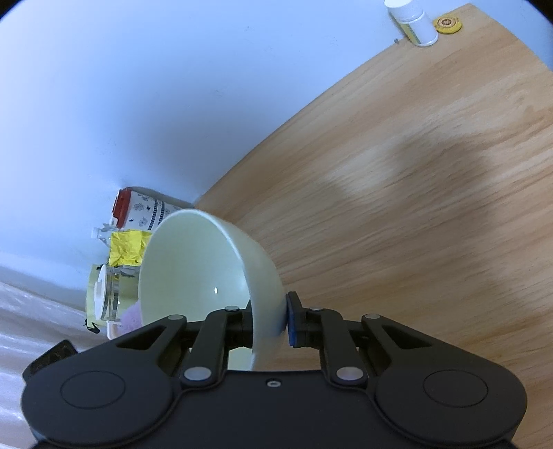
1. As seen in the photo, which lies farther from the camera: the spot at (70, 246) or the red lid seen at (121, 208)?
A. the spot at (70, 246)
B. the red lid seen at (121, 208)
A
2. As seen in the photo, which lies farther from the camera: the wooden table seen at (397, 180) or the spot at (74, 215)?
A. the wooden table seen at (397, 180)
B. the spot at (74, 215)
B
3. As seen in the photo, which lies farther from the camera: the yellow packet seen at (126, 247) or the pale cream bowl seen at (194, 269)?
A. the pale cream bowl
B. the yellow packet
B
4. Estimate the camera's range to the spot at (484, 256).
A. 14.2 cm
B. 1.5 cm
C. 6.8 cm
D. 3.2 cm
A
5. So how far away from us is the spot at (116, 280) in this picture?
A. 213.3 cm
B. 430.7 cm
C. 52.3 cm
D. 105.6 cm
C
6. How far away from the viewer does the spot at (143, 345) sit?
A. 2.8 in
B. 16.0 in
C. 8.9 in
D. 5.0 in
A
